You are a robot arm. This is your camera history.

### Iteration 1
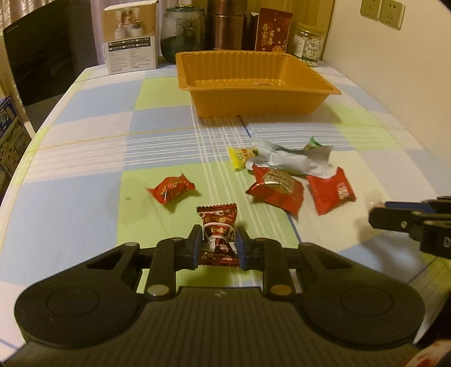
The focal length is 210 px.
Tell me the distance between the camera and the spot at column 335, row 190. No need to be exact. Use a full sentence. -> The camera is separated from the spot at column 335, row 190 by 206 millimetres.
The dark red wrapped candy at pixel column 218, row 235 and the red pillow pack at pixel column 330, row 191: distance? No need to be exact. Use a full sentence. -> As the crow flies, the dark red wrapped candy at pixel column 218, row 235 to the red pillow pack at pixel column 330, row 191 is 139 millimetres.
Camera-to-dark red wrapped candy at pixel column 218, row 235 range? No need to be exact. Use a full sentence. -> The range from the camera to the dark red wrapped candy at pixel column 218, row 235 is 146 millimetres.

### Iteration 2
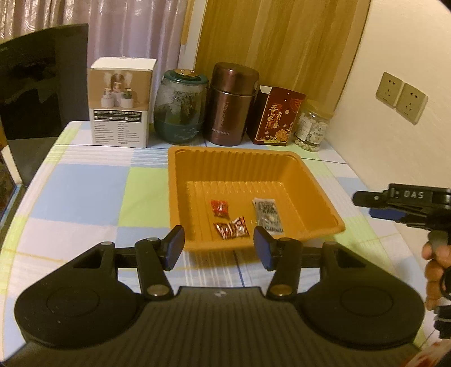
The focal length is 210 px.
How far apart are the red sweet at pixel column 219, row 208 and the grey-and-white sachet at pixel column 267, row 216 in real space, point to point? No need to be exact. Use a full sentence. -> The estimated distance from the grey-and-white sachet at pixel column 267, row 216 to the red sweet at pixel column 219, row 208 is 81 millimetres.
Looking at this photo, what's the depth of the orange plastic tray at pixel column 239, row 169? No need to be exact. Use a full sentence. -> The orange plastic tray at pixel column 239, row 169 appears at a camera distance of 415 millimetres.
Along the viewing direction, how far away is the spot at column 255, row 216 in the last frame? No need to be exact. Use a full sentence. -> The spot at column 255, row 216 in the last frame appears at a camera distance of 362 millimetres.
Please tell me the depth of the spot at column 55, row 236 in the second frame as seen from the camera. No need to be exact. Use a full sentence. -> Relative to the camera, the spot at column 55, row 236 in the second frame sits at a depth of 237 millimetres.

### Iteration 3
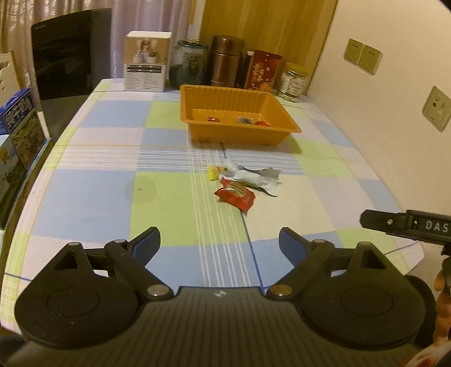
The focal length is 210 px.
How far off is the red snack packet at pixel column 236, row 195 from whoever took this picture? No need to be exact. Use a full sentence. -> In this image, the depth of the red snack packet at pixel column 236, row 195 is roughly 333 millimetres.
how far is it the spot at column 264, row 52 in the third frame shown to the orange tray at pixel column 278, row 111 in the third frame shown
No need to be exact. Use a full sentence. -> From the spot at column 264, row 52 in the third frame shown to the orange tray at pixel column 278, row 111 in the third frame shown it is 244 millimetres.
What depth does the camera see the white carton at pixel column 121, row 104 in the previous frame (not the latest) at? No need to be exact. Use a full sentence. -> The distance between the camera and the white carton at pixel column 121, row 104 in the previous frame (not the latest) comes out to 372 millimetres.
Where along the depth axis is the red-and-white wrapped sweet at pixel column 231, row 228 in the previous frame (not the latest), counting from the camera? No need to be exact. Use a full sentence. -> The z-distance from the camera to the red-and-white wrapped sweet at pixel column 231, row 228 in the previous frame (not the latest) is 326 millimetres.
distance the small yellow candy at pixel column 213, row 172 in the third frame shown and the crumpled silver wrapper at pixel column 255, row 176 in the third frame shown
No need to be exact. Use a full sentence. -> The straight-line distance between the small yellow candy at pixel column 213, row 172 in the third frame shown and the crumpled silver wrapper at pixel column 255, row 176 in the third frame shown is 76 millimetres.
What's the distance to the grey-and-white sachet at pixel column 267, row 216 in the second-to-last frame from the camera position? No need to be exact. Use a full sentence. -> The image puts the grey-and-white sachet at pixel column 267, row 216 in the second-to-last frame at a depth of 340 millimetres.
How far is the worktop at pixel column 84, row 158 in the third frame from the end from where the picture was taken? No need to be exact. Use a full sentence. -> The depth of the worktop at pixel column 84, row 158 in the third frame from the end is 246 millimetres.
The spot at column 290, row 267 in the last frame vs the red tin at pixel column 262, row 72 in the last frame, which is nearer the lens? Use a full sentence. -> Depth-wise, of the spot at column 290, row 267 in the last frame and the red tin at pixel column 262, row 72 in the last frame, the nearer is the spot at column 290, row 267 in the last frame.
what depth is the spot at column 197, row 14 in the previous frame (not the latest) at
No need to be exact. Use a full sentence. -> The z-distance from the camera to the spot at column 197, row 14 in the previous frame (not the latest) is 481 millimetres.
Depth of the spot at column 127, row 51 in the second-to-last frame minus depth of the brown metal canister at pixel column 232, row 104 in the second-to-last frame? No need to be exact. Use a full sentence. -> Subtracting the depth of the brown metal canister at pixel column 232, row 104 in the second-to-last frame from that of the spot at column 127, row 51 in the second-to-last frame gives 583 millimetres.
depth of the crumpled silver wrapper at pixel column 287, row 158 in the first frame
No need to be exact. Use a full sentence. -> The crumpled silver wrapper at pixel column 287, row 158 in the first frame has a depth from the camera of 238 millimetres.
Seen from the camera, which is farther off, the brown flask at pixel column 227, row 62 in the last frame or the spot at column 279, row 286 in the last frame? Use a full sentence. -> Ranking the brown flask at pixel column 227, row 62 in the last frame and the spot at column 279, row 286 in the last frame by depth, the farther comes out as the brown flask at pixel column 227, row 62 in the last frame.
